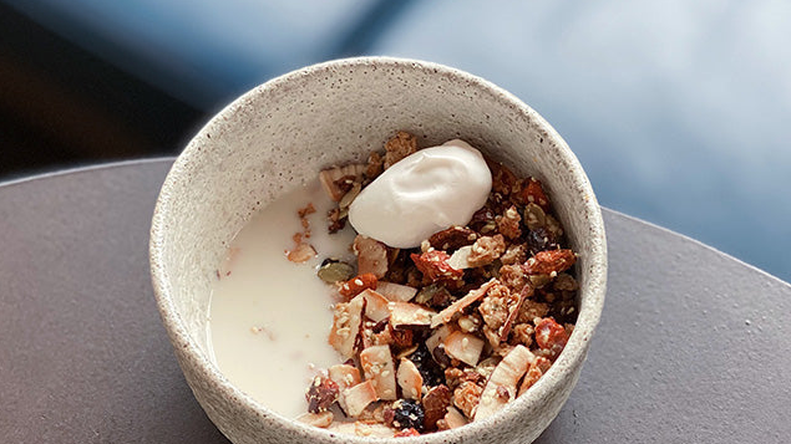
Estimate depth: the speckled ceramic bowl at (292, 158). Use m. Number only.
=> 0.582
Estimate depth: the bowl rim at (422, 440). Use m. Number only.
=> 0.484
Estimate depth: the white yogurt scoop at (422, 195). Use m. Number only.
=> 0.559
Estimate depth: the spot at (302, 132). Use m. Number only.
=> 0.576
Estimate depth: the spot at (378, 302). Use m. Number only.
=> 0.550
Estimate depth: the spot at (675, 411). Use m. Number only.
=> 0.572
